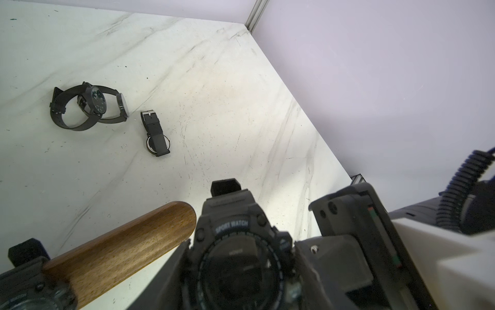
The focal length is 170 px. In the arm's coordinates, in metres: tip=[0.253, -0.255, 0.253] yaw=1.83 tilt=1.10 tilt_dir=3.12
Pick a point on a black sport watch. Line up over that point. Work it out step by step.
Black sport watch: at (239, 255)
Spot straight below the gripper: (243, 251)
Error right in the picture ~ -0.010 m
Error up in the picture ~ -0.003 m
Picture right, in the arm's axes = (cos(yaw), sin(yaw)) = (cos(1.83), sin(1.83)) = (-0.256, 0.967)
Picture up, in the arm's axes = (-sin(yaw), cos(yaw)) = (-0.967, -0.256)
Move = error right * picture right + error up * picture up = -0.010 * (-0.256, 0.967) + (-0.003) * (-0.967, -0.256) = (0.005, -0.009) m
New position = tip + move = (0.253, -0.255) + (0.005, -0.009) = (0.258, -0.264) m
Length of the move = sqrt(0.005**2 + (-0.009)**2) = 0.010 m
Already lined up (within 0.02 m)? 0.010 < 0.02, so yes
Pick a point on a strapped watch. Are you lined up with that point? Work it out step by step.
Strapped watch: at (90, 92)
Spot straight below the gripper: (243, 251)
Error right in the picture ~ -0.170 m
Error up in the picture ~ 0.202 m
Picture right, in the arm's axes = (cos(yaw), sin(yaw)) = (cos(1.83), sin(1.83)) = (-0.256, 0.967)
Picture up, in the arm's axes = (-sin(yaw), cos(yaw)) = (-0.967, -0.256)
Move = error right * picture right + error up * picture up = -0.170 * (-0.256, 0.967) + 0.202 * (-0.967, -0.256) = (-0.152, -0.216) m
New position = tip + move = (0.253, -0.255) + (-0.152, -0.216) = (0.101, -0.471) m
Length of the move = sqrt((-0.152)**2 + (-0.216)**2) = 0.264 m
Lined up (within 0.02 m)? 0.264 >= 0.02, so no
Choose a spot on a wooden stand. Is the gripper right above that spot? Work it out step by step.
Wooden stand: at (109, 258)
Spot straight below the gripper: (243, 251)
Error right in the picture ~ -0.074 m
Error up in the picture ~ 0.000 m
Picture right, in the arm's axes = (cos(yaw), sin(yaw)) = (cos(1.83), sin(1.83)) = (-0.256, 0.967)
Picture up, in the arm's axes = (-sin(yaw), cos(yaw)) = (-0.967, -0.256)
Move = error right * picture right + error up * picture up = -0.074 * (-0.256, 0.967) + 0.000 * (-0.967, -0.256) = (0.019, -0.072) m
New position = tip + move = (0.253, -0.255) + (0.019, -0.072) = (0.272, -0.327) m
Length of the move = sqrt(0.019**2 + (-0.072)**2) = 0.074 m
Lined up (within 0.02 m)? 0.074 >= 0.02, so no
